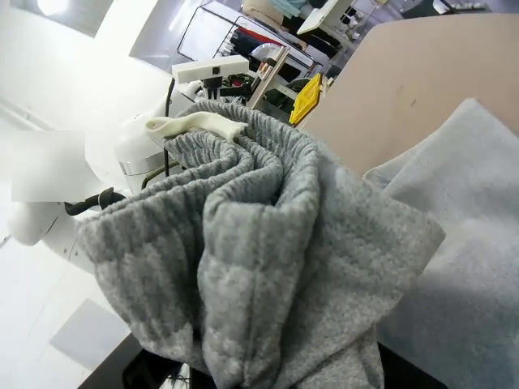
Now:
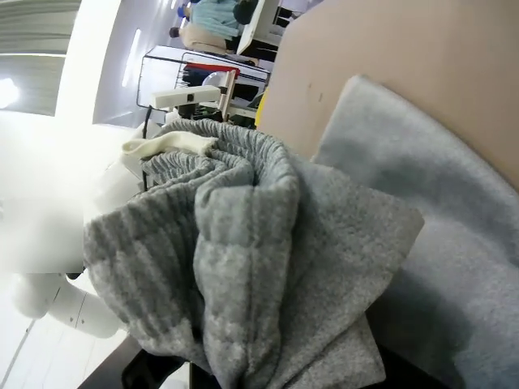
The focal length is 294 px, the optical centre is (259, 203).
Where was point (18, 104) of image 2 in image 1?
[63, 16]
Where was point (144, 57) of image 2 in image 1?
[199, 7]
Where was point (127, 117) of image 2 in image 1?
[164, 59]
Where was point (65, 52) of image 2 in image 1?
out of view
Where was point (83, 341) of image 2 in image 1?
[56, 265]
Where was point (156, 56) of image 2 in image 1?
[211, 10]
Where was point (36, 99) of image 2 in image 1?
[81, 16]
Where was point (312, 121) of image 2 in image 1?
[400, 121]
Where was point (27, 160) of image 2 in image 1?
[54, 74]
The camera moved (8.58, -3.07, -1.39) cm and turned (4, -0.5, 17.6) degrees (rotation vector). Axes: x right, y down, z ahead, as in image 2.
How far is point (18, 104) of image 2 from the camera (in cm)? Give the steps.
In image 1: (63, 16)
Lens distortion: too large to triangulate
Depth ≈ 298.2 cm
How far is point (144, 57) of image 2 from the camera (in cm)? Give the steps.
In image 1: (199, 7)
Lens distortion: too large to triangulate
Depth ≈ 411.2 cm
